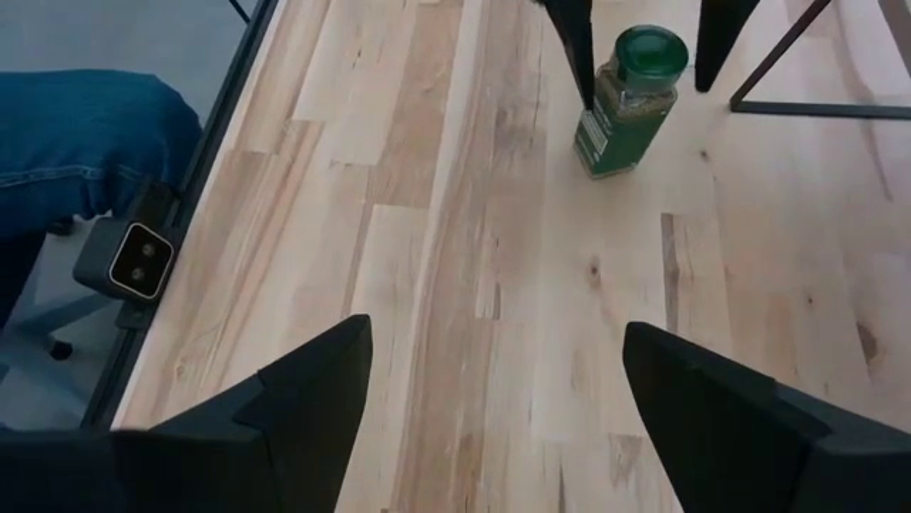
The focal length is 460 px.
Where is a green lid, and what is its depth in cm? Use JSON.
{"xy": [649, 49], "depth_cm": 27.9}
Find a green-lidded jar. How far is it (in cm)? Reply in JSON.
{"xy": [636, 77], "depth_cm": 27.7}
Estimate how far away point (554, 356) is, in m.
0.314
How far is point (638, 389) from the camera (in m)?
0.100
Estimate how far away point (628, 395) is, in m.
0.303
